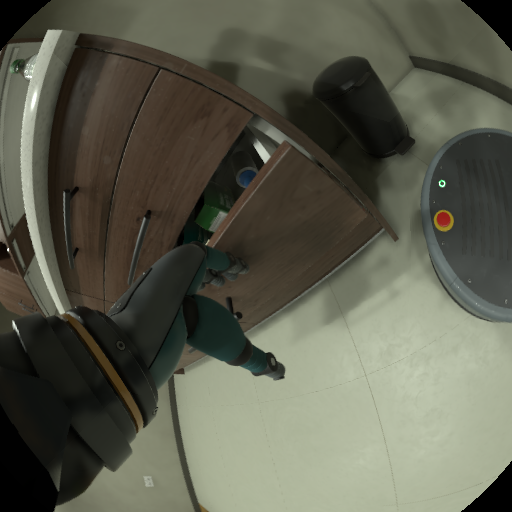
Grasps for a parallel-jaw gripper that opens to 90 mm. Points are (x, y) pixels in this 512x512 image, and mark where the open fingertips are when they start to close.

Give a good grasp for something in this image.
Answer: [[431, 220], [455, 218]]

